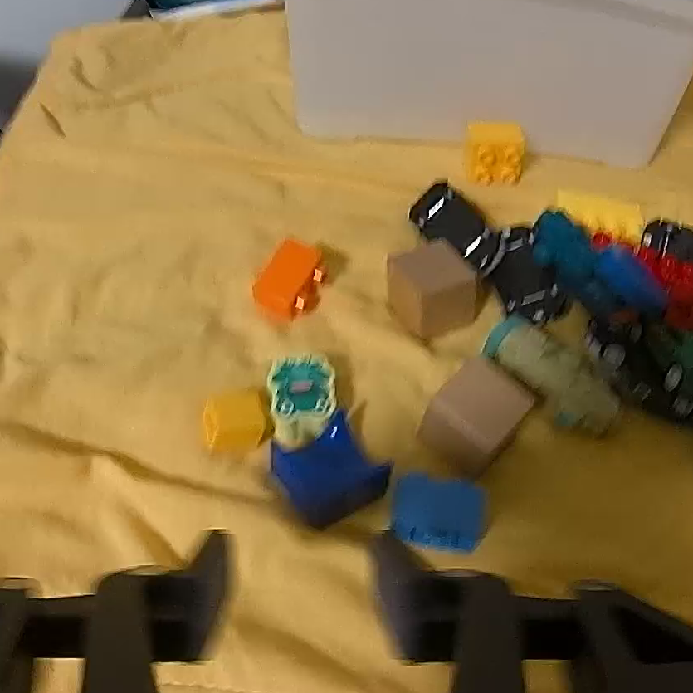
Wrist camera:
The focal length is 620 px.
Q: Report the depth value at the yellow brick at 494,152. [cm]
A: Roughly 32.1 centimeters
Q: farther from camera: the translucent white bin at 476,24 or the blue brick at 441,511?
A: The translucent white bin
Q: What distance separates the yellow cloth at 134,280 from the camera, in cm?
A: Roughly 29.2 centimeters
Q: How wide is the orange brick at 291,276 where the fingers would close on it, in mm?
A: Roughly 29 millimeters
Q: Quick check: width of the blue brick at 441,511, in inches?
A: Roughly 1.4 inches
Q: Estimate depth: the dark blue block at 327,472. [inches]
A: Roughly 8.3 inches
